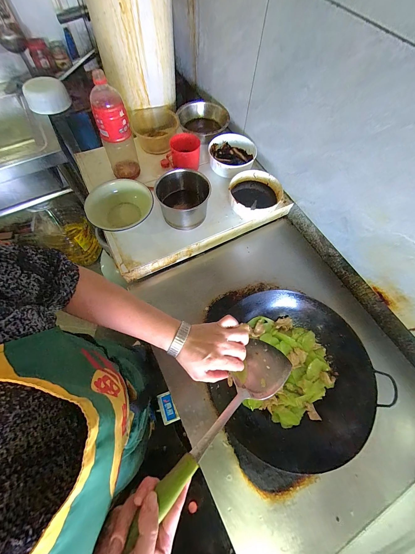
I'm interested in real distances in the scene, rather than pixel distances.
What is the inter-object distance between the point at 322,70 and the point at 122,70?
74.8cm

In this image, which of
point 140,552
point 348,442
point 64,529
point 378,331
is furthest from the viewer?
point 378,331

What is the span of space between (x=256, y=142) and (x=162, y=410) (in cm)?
92.7

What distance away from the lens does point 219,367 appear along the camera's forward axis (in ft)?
1.18

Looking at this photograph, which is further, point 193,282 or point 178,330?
point 193,282

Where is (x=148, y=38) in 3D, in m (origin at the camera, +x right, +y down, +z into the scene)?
(-0.201, -0.815, 0.745)

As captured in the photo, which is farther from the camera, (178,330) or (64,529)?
(178,330)

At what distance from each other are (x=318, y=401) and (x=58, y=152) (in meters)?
1.23

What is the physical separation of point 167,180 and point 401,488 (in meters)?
1.00

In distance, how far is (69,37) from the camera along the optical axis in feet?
3.91

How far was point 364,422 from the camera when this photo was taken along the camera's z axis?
48.6cm

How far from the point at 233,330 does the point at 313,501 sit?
0.46 metres

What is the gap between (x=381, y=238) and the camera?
546mm

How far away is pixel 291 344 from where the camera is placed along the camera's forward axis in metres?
0.61

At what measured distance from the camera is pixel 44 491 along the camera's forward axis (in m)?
0.21

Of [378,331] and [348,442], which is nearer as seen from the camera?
[348,442]

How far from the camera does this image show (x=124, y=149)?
0.74 meters

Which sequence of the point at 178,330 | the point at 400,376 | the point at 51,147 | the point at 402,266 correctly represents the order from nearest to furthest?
the point at 178,330
the point at 402,266
the point at 400,376
the point at 51,147

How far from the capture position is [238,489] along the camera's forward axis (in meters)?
0.51

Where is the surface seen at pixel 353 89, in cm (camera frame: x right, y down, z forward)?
(30.1, -38.6, 45.7)

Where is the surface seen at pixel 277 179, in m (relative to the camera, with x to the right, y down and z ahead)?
(0.232, -0.322, 0.735)

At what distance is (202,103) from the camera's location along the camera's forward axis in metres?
0.88

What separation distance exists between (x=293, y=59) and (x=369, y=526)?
3.603 feet
